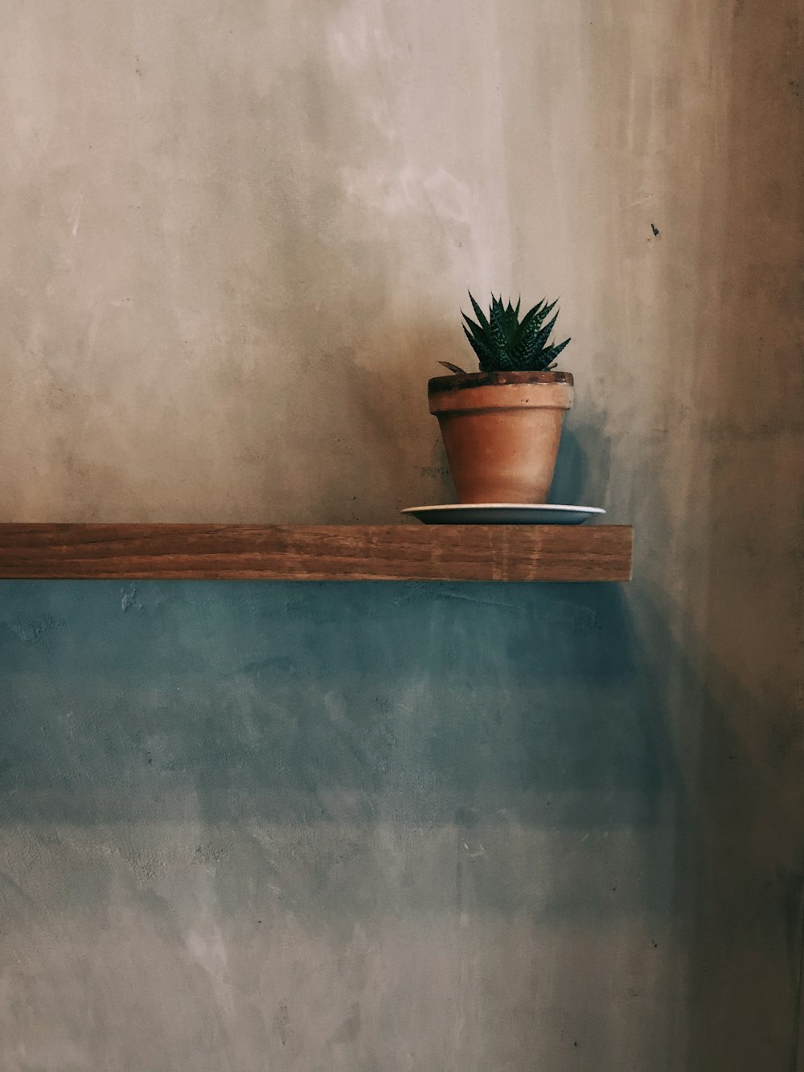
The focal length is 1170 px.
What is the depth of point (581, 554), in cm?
85.0
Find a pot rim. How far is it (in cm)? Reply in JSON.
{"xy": [495, 379], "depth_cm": 88.5}
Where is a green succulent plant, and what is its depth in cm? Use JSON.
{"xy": [513, 338], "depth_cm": 89.9}
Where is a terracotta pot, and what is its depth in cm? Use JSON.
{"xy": [502, 432], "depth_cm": 89.1}
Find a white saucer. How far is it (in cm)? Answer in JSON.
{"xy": [503, 514], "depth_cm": 86.0}
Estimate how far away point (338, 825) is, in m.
1.010
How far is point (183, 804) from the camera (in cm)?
101.1
